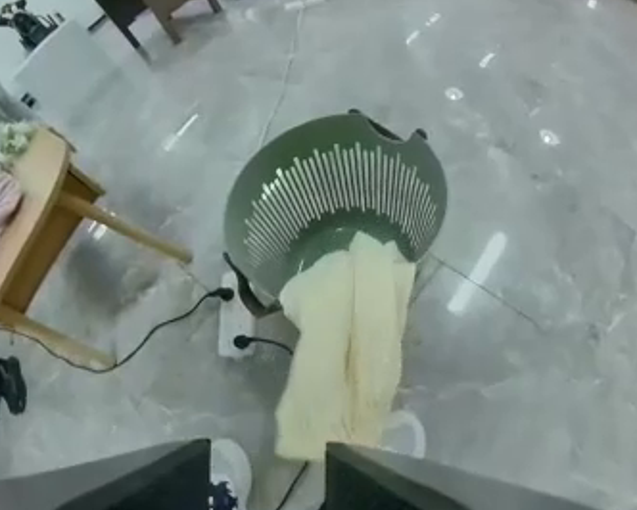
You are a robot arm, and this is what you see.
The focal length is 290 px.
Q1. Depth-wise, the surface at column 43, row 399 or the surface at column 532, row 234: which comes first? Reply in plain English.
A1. The surface at column 532, row 234 is nearer.

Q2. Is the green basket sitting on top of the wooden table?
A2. No, it's on the floor.

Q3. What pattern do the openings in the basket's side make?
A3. Rows of narrow vertical slots

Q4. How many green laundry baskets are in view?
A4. There is one green laundry basket.

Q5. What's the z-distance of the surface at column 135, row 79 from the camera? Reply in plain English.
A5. Around 169.6 centimetres.

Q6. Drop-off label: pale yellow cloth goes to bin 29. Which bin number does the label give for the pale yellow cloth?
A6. Bin 29

